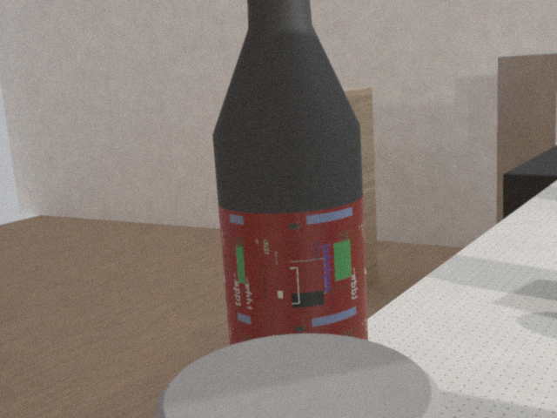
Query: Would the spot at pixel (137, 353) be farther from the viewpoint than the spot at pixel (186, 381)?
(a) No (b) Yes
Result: b
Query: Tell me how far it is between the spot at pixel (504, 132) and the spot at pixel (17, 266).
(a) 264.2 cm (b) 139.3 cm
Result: a
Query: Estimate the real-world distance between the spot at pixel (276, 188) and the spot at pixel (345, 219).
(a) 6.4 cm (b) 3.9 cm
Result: b
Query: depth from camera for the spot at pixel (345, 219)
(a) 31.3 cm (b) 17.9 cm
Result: a
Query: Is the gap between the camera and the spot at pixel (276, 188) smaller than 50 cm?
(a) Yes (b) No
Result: a
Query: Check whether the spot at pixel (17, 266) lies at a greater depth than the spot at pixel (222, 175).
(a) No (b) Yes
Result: b
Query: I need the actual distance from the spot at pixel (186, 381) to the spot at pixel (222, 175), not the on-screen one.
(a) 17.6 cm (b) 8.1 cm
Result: a
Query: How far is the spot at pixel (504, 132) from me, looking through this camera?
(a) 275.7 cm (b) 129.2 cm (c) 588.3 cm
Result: a
